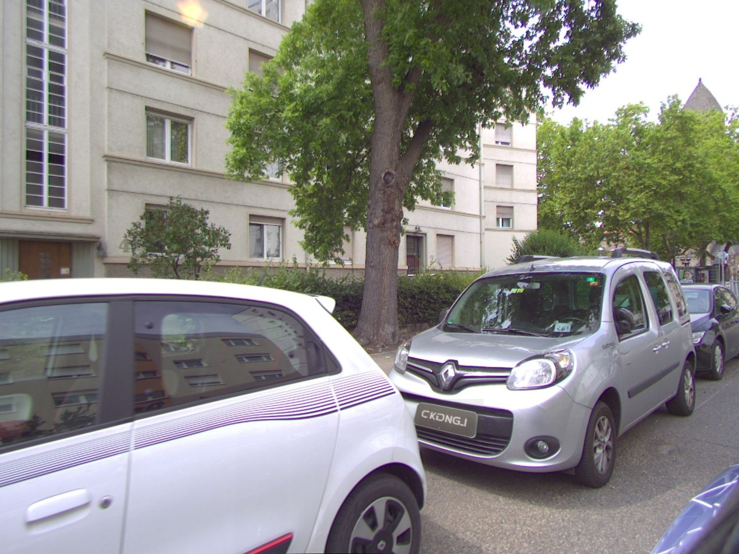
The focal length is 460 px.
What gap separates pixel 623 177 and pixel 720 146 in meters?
18.3

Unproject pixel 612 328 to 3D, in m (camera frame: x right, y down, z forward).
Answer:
(1.96, 0.40, 3.86)

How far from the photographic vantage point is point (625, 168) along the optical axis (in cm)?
4154

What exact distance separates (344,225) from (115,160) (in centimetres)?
778

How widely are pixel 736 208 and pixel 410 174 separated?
2013 inches

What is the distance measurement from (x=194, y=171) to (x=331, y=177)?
6.54 metres

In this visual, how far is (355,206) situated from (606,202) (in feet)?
118

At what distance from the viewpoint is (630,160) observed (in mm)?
41252

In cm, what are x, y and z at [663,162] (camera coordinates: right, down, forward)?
(2497, -946, 4096)

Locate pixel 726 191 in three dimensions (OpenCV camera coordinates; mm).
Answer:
(33288, -7712, 45269)

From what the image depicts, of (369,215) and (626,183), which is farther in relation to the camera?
(626,183)

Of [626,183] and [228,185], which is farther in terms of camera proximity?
[626,183]

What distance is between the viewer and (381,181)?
9251 millimetres

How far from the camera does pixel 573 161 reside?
44674mm

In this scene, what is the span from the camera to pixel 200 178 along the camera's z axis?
600 inches

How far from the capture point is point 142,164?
45.5ft

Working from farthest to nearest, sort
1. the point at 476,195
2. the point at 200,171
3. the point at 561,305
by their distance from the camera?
the point at 476,195 > the point at 200,171 > the point at 561,305

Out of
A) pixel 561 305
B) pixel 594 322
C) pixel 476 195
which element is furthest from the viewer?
pixel 476 195

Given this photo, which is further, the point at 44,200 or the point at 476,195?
the point at 476,195

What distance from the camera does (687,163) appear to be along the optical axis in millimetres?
40899

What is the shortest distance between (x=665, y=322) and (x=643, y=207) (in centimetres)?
4072

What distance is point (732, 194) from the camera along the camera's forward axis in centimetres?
4507

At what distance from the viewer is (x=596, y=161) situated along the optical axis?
133 ft
